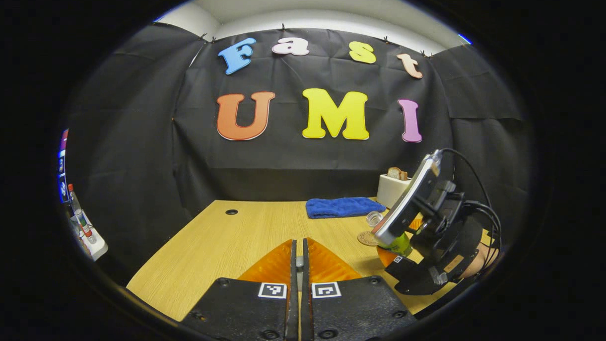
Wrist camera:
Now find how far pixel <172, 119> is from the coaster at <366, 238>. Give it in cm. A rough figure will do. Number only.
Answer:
105
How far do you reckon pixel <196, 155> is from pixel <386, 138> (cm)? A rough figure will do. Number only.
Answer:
96
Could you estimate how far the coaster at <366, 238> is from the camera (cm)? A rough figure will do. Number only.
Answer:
40
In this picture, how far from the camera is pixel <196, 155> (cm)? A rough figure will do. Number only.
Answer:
66
